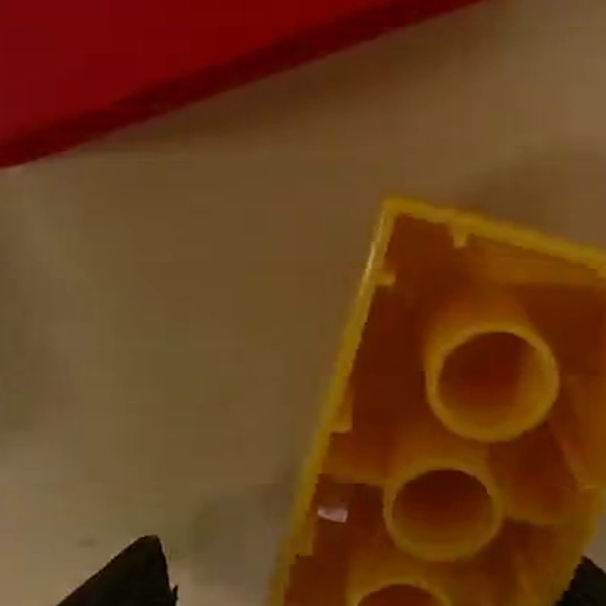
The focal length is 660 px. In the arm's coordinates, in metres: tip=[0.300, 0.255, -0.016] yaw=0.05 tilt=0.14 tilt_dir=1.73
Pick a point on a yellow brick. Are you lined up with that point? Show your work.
Yellow brick: pixel (445, 516)
Spot straight below the gripper: (343, 566)
Error right in the picture ~ 0.013 m
Error up in the picture ~ 0.016 m
Picture right, in the arm's axes = (cos(yaw), sin(yaw)) = (cos(0.05), sin(0.05)) = (0.999, 0.050)
Picture up, in the arm's axes = (-sin(yaw), cos(yaw)) = (-0.050, 0.999)
Move = error right * picture right + error up * picture up = 0.013 * (0.999, 0.050) + 0.016 * (-0.050, 0.999) = (0.012, 0.017) m
Target = tip + move = (0.300, 0.255) + (0.012, 0.017) = (0.312, 0.272) m
Distance to move = sqrt(0.012**2 + 0.017**2) = 0.021 m
Lined up (within 0.02 m)? 0.021 >= 0.02, so no
